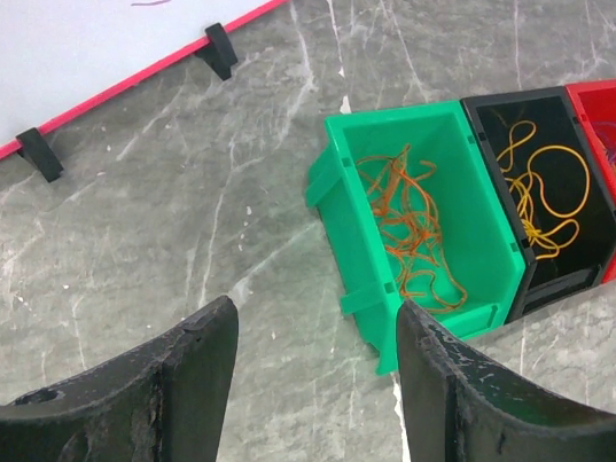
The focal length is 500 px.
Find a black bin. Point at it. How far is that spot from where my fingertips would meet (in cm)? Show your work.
Where the fingertips would meet: at (315, 304), depth ~ 14.9 cm
Black bin: at (545, 100), depth ~ 42.4 cm
Ahead = object depth - fingertip depth = 42.4 - 14.9 = 27.5 cm
Right of the fingertips ~ 18.6 cm
Down from the fingertips ~ -14.3 cm
Total distance = sqrt(ahead**2 + right**2 + down**2) = sqrt(27.5**2 + 18.6**2 + (-14.3)**2) = 36.1 cm
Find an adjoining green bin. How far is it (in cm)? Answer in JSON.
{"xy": [429, 127], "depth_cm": 38.6}
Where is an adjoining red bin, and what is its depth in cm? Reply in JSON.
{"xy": [615, 104], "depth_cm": 50.3}
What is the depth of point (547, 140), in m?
0.443
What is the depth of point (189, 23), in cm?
35.8
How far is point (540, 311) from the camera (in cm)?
46.0
